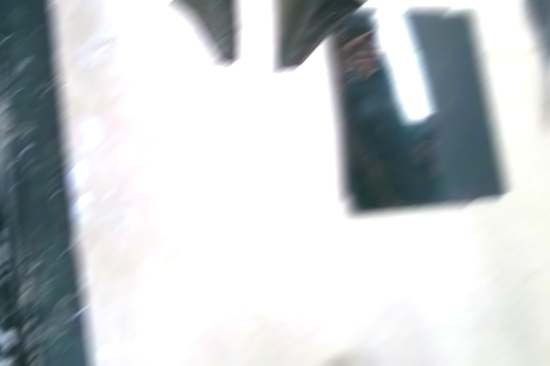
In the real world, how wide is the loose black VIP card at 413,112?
0.066 metres.
